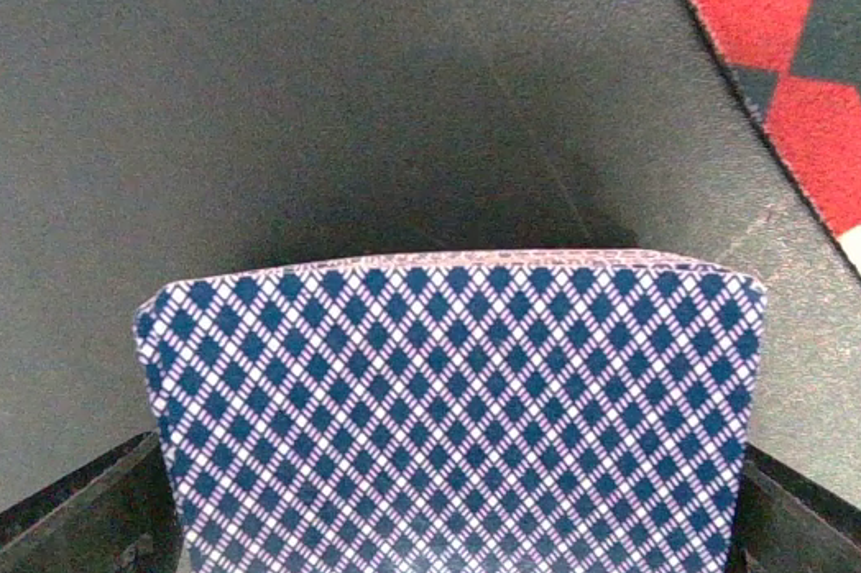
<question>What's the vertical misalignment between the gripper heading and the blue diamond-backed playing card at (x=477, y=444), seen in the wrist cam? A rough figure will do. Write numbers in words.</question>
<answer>two centimetres up</answer>
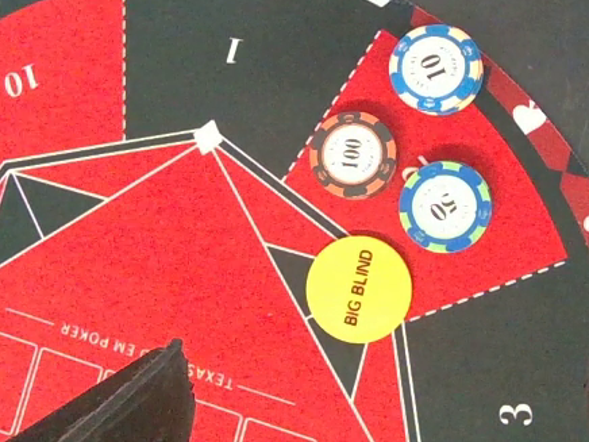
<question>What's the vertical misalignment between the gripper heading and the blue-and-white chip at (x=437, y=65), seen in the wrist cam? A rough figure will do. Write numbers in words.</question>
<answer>two centimetres up</answer>
